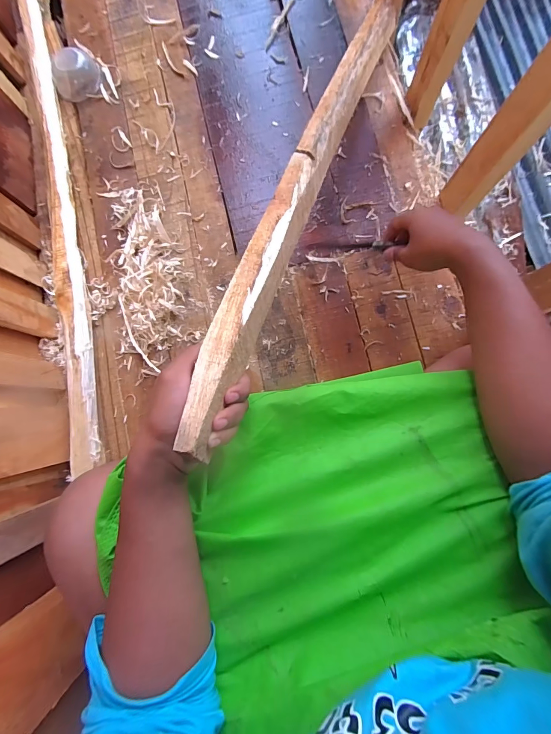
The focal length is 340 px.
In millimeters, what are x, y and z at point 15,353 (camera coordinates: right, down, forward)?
(-397, -21, 499)

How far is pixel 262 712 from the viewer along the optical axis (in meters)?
0.30

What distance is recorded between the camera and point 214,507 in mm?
357

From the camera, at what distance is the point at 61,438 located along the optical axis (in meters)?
0.53

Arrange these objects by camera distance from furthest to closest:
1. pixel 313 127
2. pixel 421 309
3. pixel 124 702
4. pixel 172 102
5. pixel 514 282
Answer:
pixel 172 102 → pixel 421 309 → pixel 313 127 → pixel 514 282 → pixel 124 702

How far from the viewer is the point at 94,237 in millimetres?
610

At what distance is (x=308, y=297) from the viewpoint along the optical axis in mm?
583

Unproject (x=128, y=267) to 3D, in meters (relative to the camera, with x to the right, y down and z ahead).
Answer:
(-0.258, -0.175, 0.578)

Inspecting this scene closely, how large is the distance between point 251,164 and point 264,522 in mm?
577

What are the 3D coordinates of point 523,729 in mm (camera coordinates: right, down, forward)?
(132, 194, 196)

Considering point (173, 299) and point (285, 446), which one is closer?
point (285, 446)

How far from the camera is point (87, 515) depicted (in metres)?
0.34

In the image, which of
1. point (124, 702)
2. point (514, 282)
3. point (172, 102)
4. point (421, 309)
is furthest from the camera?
point (172, 102)

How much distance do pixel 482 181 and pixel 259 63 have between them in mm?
462

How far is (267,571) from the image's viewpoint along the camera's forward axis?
345mm

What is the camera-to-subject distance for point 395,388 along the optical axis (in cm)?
38.1

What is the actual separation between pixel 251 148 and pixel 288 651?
2.375 feet

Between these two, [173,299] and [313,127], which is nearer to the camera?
[313,127]

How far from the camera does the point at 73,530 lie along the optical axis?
0.34 metres

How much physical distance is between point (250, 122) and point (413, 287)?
41.7cm

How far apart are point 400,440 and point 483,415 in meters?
0.09

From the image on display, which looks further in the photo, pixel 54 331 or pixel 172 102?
pixel 172 102

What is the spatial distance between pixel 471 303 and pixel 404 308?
19.6cm
